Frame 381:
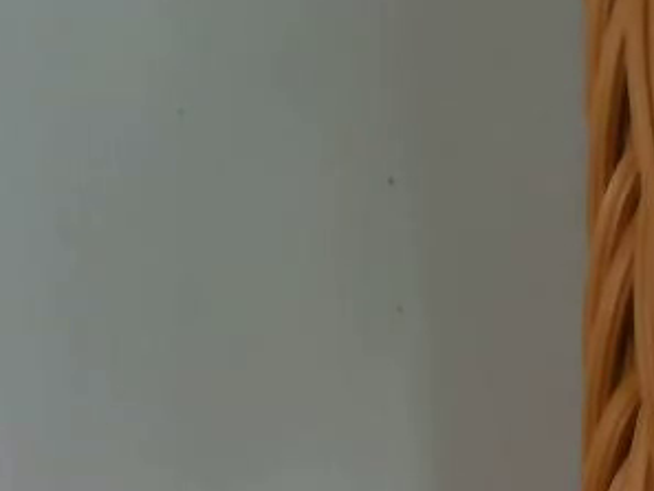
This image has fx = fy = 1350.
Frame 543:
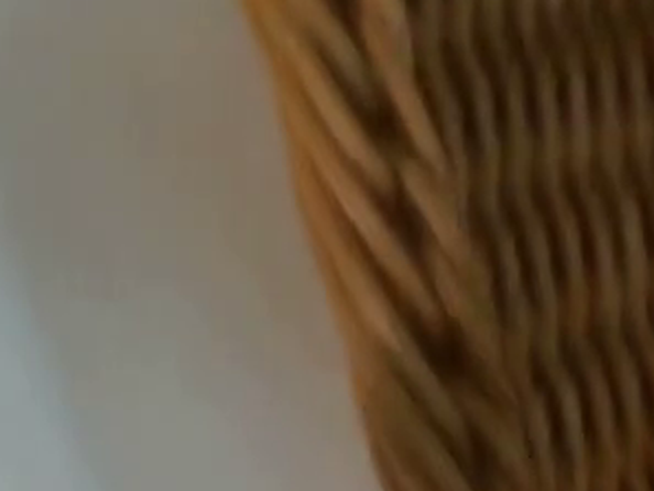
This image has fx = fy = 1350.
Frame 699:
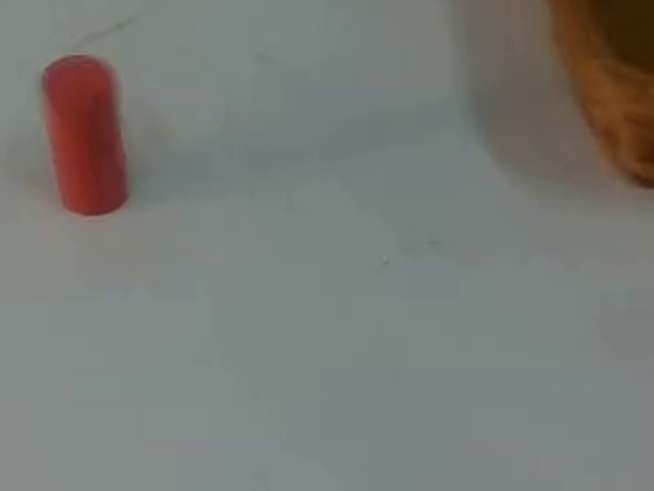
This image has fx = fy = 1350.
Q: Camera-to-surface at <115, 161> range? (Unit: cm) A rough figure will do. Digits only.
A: 53
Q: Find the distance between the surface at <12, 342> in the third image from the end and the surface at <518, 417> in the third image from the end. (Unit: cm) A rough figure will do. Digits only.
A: 11
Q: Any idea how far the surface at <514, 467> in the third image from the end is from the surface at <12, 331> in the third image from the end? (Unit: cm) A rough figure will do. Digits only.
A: 11
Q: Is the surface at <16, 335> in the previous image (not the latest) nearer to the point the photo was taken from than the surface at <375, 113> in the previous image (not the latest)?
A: no
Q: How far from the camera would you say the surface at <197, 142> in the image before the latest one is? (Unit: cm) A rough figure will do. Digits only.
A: 21
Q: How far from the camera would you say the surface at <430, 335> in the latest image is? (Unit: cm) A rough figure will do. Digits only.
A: 51
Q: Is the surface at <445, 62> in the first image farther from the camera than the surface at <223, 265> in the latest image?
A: no
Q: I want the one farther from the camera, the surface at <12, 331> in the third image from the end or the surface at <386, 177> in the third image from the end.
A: surface at <386, 177> in the third image from the end
